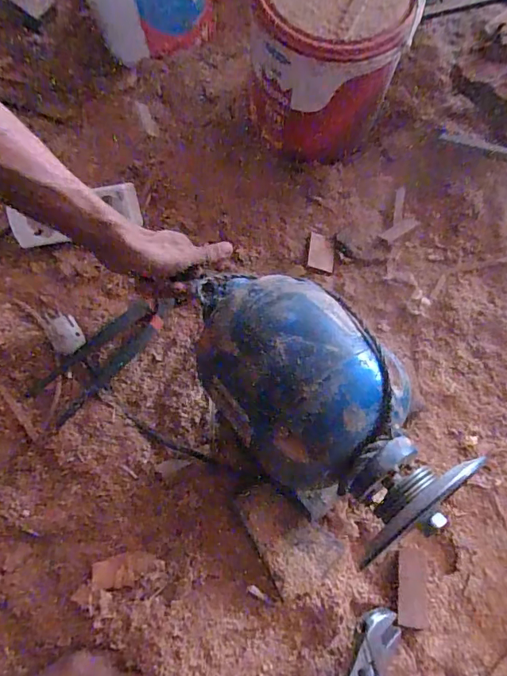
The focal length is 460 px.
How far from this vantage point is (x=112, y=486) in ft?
1.617

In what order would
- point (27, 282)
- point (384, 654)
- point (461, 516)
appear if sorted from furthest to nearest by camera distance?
1. point (27, 282)
2. point (461, 516)
3. point (384, 654)

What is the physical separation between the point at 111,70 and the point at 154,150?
0.143 meters

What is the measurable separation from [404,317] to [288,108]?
0.291 meters

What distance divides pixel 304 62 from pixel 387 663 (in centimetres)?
61.4

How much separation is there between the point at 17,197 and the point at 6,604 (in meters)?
0.394

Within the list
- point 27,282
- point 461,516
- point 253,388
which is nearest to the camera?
point 253,388

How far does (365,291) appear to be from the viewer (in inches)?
22.90

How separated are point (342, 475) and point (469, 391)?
282mm

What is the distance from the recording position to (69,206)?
38.6 centimetres

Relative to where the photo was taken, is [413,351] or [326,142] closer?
[413,351]

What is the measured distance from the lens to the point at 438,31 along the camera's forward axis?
694 mm

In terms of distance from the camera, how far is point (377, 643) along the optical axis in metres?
0.409

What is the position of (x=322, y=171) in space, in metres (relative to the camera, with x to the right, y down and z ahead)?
(0.095, -0.222, 0.637)

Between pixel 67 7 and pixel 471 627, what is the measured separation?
996mm

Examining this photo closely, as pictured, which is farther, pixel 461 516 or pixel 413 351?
pixel 413 351

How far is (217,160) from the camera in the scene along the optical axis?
654 mm

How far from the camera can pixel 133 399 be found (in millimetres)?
532

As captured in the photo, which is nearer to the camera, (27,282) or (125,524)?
(125,524)

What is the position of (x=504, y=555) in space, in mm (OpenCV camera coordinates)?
(265, 232, 461)

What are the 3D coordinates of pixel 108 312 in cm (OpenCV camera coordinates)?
(-17.9, -2.7, 57.3)

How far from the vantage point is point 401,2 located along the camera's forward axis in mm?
493

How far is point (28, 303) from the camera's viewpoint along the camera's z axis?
581mm
